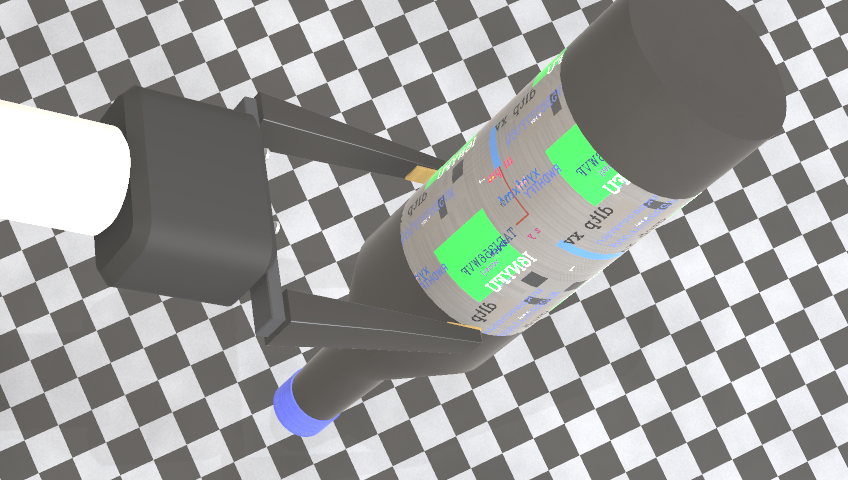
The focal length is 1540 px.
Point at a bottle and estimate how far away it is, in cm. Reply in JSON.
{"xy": [555, 189], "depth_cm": 58.0}
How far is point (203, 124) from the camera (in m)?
0.585
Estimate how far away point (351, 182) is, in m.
0.808
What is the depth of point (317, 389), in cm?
73.0
